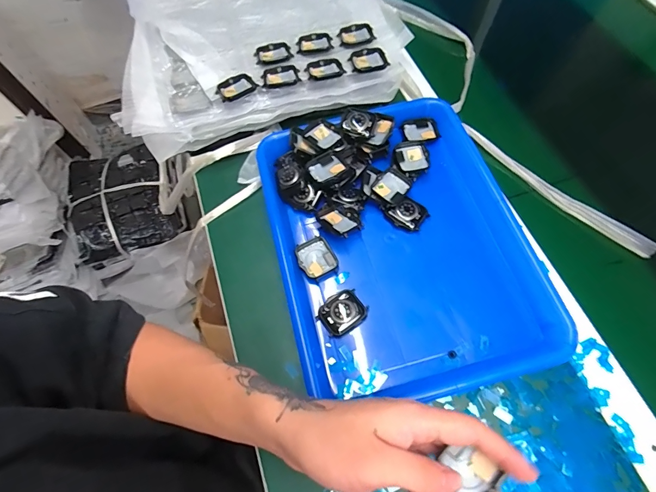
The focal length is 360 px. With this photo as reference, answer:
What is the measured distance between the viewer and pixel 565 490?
0.294m

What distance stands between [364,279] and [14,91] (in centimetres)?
123.0

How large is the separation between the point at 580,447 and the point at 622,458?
3.3cm

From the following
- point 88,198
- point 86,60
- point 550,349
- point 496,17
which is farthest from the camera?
point 86,60

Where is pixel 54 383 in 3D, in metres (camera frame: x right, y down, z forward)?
(-0.188, 0.094, 0.245)

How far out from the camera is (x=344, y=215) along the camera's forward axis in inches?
15.79

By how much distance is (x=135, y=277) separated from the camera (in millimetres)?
1109

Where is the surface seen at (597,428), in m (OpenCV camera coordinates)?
(0.236, 0.160, 0.313)

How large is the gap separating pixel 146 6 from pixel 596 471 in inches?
29.04

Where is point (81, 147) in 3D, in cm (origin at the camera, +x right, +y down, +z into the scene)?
(-87.8, -35.0, 127.4)

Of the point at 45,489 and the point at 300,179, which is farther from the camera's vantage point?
the point at 300,179

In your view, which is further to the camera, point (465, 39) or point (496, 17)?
point (496, 17)

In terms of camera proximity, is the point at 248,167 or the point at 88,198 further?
the point at 88,198

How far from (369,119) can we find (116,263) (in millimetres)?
953

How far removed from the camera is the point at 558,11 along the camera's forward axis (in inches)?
33.49

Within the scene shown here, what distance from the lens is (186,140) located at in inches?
17.33

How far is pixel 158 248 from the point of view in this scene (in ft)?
3.360

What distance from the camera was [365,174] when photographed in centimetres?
41.2

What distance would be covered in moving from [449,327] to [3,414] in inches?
13.42

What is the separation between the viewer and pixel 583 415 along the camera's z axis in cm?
31.8

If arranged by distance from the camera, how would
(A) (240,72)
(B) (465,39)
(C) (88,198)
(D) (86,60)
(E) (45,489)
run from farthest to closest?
(D) (86,60), (C) (88,198), (B) (465,39), (A) (240,72), (E) (45,489)

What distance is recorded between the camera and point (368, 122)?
0.424 m

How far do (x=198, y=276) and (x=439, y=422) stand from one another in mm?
971
